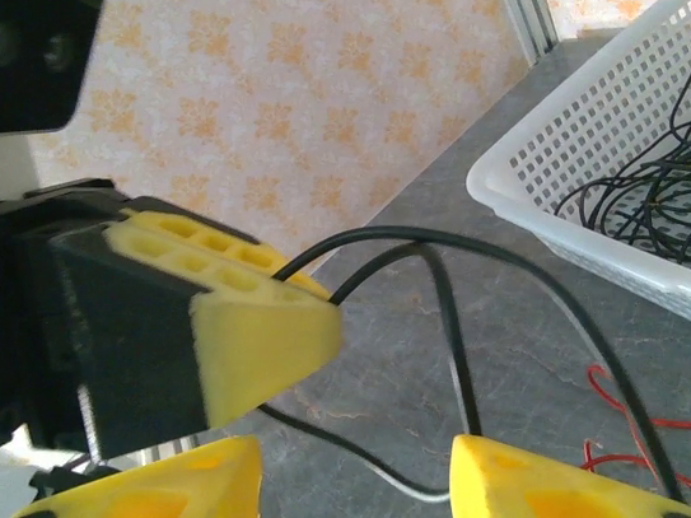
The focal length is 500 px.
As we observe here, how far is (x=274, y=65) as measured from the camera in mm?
622

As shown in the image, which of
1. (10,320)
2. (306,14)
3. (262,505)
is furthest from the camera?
(306,14)

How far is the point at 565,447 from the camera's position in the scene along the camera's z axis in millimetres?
318

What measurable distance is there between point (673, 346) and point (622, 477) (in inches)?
3.80

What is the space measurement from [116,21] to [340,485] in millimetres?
520

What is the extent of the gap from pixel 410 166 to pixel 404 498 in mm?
505

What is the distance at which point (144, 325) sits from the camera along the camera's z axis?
112mm

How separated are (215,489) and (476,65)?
2.537 feet

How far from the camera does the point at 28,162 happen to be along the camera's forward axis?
0.153m

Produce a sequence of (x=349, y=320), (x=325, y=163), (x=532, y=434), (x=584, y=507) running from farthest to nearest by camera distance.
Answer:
(x=325, y=163) → (x=349, y=320) → (x=532, y=434) → (x=584, y=507)

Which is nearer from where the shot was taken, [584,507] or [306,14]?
[584,507]

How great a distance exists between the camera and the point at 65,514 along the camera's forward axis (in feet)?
0.206

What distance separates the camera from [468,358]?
41.1 centimetres

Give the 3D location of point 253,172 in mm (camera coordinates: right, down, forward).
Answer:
(-119, -113, 655)

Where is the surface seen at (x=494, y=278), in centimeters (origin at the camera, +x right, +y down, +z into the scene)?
(13.8, 1.8, 45.8)

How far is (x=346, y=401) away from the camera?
45.5cm

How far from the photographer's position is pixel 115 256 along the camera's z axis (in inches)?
4.44

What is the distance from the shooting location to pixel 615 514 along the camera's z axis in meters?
0.063

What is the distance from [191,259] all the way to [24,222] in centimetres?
4.2

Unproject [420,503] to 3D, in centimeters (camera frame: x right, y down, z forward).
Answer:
(5.4, 17.4, 34.7)

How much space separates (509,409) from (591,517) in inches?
12.31

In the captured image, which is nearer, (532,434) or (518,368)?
(532,434)

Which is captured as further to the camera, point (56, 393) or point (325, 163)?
point (325, 163)
